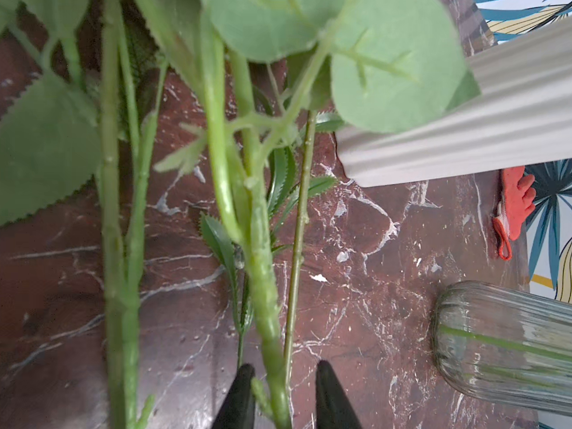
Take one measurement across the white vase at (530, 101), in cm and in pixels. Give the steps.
Actual size: about 5.5 cm
Edges: (517, 38), (544, 161)
Size in pixels = sqrt((544 - 517)^2 + (161 - 38)^2) = 126 px
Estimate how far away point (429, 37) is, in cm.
7.2
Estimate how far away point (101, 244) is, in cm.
11.4
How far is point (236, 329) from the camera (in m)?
0.151
